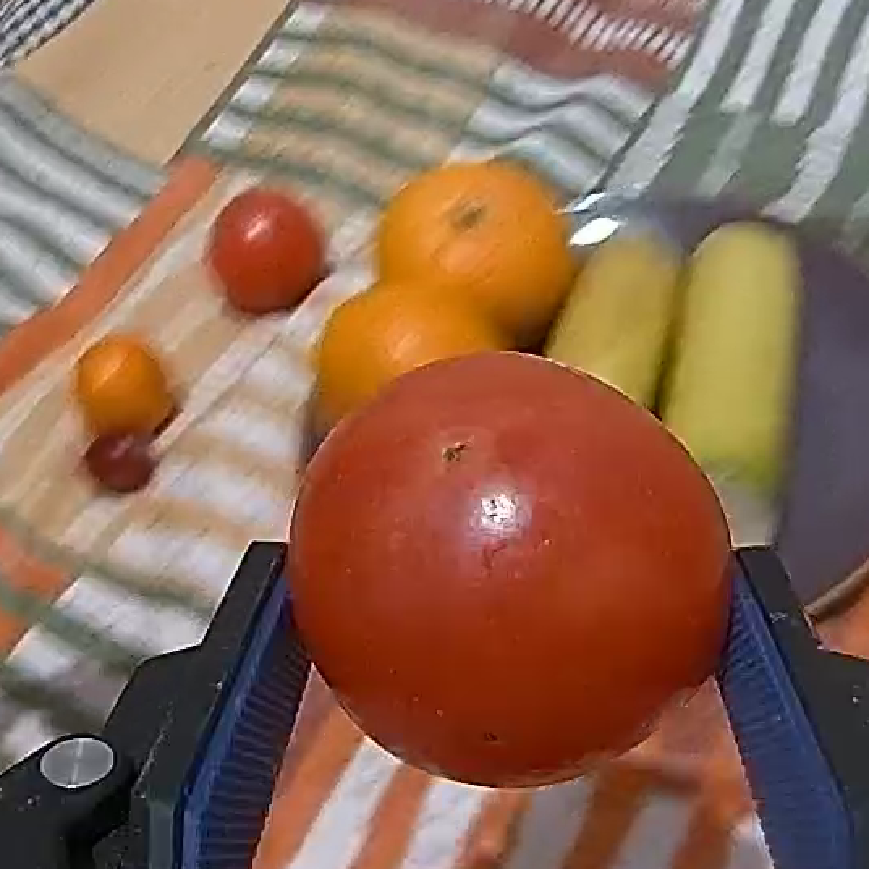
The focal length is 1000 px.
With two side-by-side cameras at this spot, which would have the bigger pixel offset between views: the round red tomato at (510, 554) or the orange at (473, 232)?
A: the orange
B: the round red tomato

B

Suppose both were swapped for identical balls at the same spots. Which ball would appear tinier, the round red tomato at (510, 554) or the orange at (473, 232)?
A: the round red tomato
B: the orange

B

